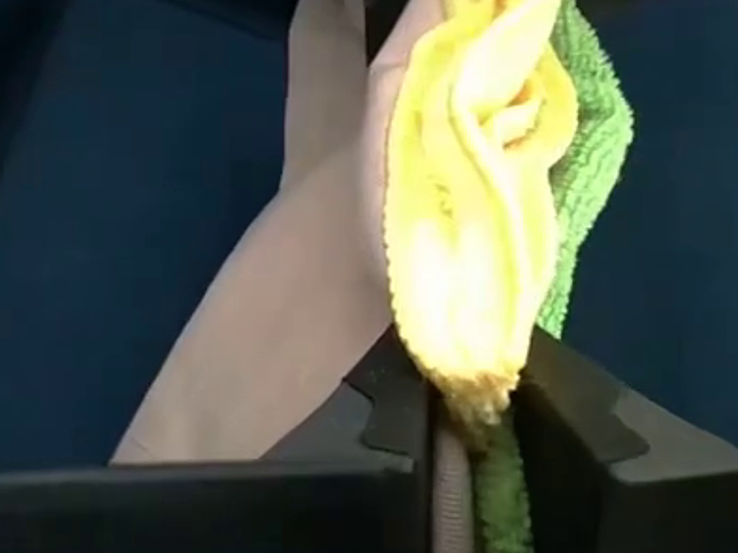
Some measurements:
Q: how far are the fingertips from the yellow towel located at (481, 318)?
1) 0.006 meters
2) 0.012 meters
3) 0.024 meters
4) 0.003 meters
3) 0.024 meters

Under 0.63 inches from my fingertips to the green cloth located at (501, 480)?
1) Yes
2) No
2) No

